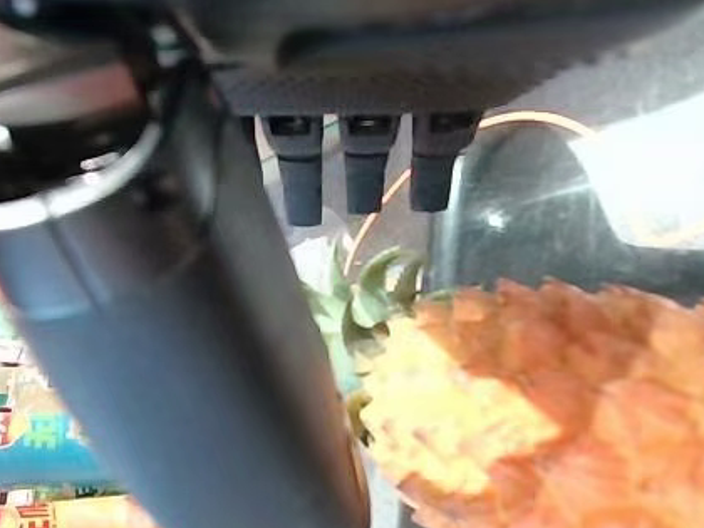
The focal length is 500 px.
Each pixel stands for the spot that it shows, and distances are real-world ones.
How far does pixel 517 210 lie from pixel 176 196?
241 millimetres

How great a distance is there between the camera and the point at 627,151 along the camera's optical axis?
0.231 m

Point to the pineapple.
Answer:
(622, 456)

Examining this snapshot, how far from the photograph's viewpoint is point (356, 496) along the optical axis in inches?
3.87

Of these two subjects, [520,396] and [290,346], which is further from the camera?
[520,396]

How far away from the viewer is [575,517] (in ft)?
0.379

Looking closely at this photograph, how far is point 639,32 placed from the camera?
6.2 centimetres

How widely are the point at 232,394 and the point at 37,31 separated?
0.171 ft

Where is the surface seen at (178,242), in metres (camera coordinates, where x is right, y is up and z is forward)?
(-0.021, 0.003, 0.060)

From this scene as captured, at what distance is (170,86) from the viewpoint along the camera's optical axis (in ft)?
0.192

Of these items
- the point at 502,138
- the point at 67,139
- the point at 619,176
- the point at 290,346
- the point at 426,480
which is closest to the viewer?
the point at 67,139

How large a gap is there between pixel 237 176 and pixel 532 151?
0.237 m

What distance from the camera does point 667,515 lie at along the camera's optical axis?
0.112 metres

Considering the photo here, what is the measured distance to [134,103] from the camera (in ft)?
0.188

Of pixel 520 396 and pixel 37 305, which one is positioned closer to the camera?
pixel 37 305

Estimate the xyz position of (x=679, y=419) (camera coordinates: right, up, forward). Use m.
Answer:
(0.072, -0.035, 0.119)

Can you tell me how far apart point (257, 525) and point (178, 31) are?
75 mm

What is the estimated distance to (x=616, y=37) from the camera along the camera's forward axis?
0.062 m
